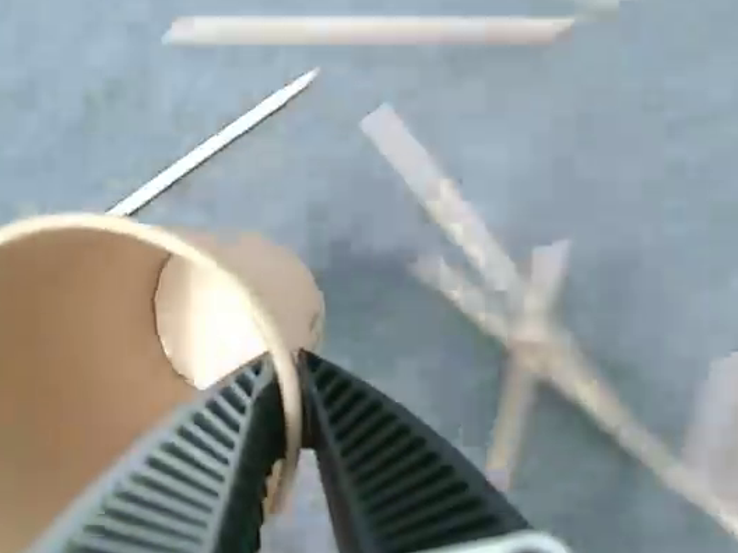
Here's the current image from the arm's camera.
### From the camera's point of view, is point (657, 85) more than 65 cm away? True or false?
false

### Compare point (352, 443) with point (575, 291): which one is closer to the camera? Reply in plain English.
That's point (352, 443).

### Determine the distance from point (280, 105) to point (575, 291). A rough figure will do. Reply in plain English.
approx 15 cm

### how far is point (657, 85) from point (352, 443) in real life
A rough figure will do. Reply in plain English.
Straight line: 27 cm.

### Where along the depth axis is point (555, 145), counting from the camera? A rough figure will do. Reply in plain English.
Approximately 29 cm.

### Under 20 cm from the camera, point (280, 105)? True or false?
false

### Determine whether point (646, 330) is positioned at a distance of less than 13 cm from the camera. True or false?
false

